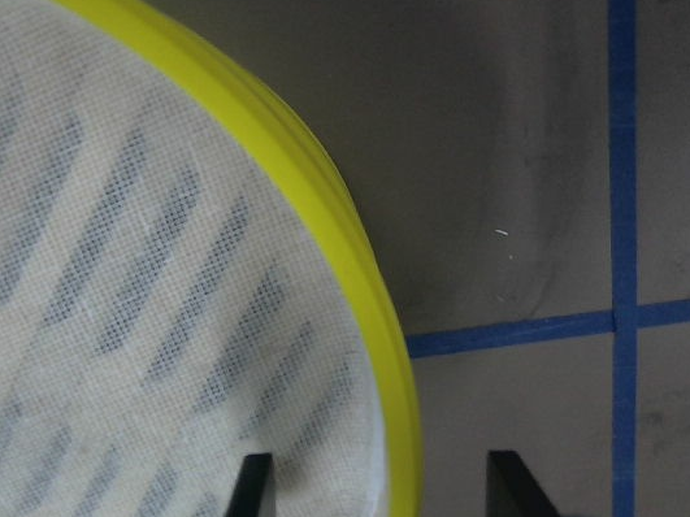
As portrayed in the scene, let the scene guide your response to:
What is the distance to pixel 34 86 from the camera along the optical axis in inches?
4.93

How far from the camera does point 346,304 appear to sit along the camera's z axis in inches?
5.36

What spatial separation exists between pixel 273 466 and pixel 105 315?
2.20 inches

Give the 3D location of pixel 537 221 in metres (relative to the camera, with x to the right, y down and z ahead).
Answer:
(0.073, -0.014, 0.230)

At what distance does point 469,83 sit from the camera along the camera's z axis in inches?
8.49

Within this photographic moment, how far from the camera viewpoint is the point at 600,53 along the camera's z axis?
21.5 cm

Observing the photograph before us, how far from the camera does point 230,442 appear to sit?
0.148 meters

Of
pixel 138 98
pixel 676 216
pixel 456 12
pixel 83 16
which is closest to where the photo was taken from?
pixel 83 16

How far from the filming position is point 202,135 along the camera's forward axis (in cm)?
12.5

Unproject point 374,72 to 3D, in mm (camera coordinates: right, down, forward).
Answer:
(11, -66, 213)

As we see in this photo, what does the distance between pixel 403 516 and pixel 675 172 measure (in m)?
0.174

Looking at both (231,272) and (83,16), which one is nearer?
(83,16)

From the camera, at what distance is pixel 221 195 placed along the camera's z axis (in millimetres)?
130

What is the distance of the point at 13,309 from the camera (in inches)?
5.41

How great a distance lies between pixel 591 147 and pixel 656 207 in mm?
36

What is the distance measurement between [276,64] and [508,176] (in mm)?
94

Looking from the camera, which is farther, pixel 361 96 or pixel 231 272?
pixel 361 96

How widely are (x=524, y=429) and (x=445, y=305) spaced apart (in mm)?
66

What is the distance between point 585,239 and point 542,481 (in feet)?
0.351

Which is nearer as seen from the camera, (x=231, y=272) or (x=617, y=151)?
(x=231, y=272)

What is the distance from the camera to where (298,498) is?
0.152m

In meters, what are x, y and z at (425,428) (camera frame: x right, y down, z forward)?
(0.034, 0.071, 0.251)

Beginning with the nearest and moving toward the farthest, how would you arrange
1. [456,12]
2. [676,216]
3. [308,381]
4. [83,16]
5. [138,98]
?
[83,16] → [138,98] → [308,381] → [456,12] → [676,216]
